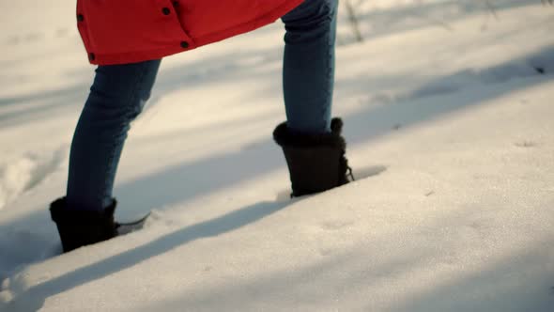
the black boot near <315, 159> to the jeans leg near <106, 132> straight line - 0.48 metres
